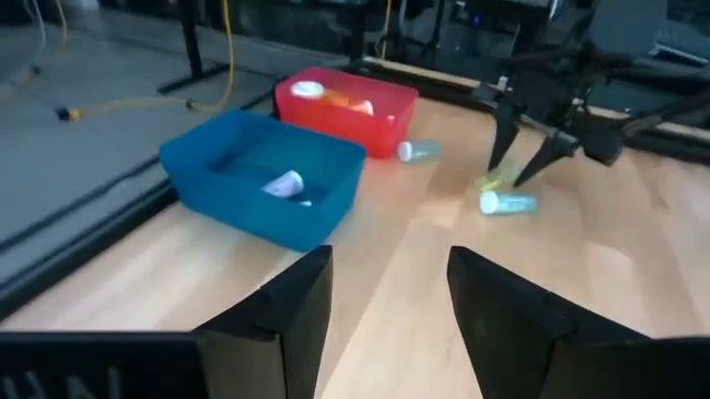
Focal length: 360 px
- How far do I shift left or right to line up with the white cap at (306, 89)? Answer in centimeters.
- Left by 8.5 cm.
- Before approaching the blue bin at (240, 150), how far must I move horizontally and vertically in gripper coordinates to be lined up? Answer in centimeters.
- Left by 16.4 cm and down by 3.7 cm.
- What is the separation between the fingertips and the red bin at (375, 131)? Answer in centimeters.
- 38.9 cm.
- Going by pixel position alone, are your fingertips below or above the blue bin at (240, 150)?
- Below.
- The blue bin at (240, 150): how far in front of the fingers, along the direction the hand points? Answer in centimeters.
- 36.0 cm.
